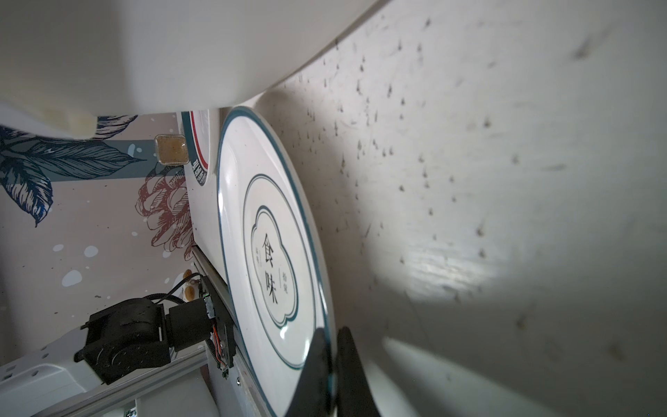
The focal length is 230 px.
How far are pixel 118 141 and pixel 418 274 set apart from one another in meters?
0.731

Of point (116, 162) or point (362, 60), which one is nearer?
point (362, 60)

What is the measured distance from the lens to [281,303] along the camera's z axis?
0.485ft

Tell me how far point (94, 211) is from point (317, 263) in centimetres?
70.5

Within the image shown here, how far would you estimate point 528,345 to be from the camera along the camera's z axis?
5.3 cm

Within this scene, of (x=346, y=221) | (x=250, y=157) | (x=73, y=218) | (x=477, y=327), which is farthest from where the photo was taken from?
(x=73, y=218)

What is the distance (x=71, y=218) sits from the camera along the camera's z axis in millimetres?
513

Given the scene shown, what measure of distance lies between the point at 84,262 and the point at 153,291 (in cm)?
15.2

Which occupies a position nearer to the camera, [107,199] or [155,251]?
[107,199]

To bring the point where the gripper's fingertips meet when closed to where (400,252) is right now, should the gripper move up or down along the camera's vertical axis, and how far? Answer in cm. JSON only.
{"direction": "up", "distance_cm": 3.7}

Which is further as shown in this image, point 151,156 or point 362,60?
point 151,156

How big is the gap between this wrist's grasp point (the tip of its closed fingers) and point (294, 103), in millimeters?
99

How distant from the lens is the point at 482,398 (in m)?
0.063

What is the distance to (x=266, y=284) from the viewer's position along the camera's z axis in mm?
170

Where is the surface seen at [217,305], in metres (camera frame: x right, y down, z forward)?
(-0.177, 0.144, 0.363)

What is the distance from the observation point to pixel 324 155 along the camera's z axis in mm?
99

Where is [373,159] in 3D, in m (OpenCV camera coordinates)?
(0.014, -0.014, 0.078)

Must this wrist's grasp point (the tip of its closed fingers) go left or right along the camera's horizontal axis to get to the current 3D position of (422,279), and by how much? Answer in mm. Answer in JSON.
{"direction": "right", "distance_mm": 27}

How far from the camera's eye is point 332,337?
8.0cm

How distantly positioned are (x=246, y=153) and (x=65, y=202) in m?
0.630

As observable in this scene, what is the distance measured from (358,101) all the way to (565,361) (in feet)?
0.263

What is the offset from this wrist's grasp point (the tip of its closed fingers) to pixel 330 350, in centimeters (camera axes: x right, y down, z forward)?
(-0.1, -0.5, -1.5)

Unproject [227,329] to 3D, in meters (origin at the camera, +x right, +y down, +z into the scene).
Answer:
(-0.142, 0.158, 0.321)

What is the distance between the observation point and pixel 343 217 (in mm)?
96

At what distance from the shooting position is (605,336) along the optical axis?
0.043m

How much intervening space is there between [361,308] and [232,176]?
0.464 feet

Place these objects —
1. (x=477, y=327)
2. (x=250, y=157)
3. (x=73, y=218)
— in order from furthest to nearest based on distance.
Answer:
(x=73, y=218) → (x=250, y=157) → (x=477, y=327)
